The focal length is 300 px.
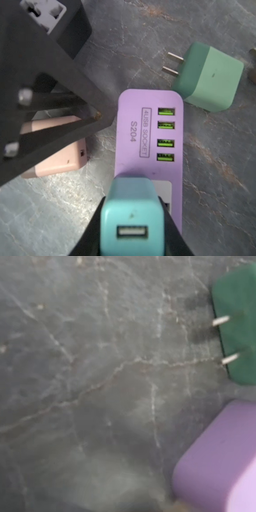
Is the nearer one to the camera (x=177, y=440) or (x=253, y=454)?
(x=253, y=454)

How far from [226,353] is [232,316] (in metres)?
0.01

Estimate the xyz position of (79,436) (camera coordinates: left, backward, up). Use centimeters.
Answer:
(1.5, -9.9, -1.6)

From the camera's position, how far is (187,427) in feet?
0.38

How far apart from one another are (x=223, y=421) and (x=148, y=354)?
0.126ft

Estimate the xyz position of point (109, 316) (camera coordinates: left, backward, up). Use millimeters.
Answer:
(5, -103, 21)

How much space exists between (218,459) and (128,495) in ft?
0.11

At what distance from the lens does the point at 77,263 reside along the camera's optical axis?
3.89 inches

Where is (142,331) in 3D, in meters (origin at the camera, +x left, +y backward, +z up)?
(-0.006, -0.108, 0.017)

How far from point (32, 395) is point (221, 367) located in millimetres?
73

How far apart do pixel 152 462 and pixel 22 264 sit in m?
0.07

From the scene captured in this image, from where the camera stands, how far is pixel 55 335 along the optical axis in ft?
0.32

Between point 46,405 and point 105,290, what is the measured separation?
40mm

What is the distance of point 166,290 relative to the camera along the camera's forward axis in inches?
4.38

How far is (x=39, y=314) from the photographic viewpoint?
0.09 m

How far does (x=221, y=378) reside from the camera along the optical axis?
0.402 feet

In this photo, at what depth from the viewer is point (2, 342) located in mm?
91

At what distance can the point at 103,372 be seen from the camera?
0.336 feet

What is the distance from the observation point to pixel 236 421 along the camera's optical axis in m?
0.11
